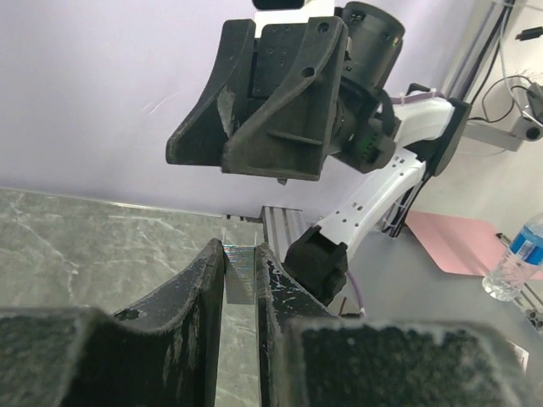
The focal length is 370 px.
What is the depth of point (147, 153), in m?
0.745
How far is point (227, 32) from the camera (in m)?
0.245
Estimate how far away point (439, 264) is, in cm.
77.0
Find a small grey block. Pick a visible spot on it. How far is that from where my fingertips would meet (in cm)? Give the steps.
Where the fingertips would meet: at (241, 248), depth ≈ 14.9 cm
Small grey block: at (239, 275), depth ≈ 13.2 cm
Forward = object depth − fingertip depth = 13.2 − 14.9 = -1.7 cm
Right of the fingertips ≈ 0.0 cm
Down from the fingertips ≈ 0.8 cm
Total distance = √(forward² + right² + down²) = √((-1.7)² + 0.0² + 0.8²) = 1.9 cm
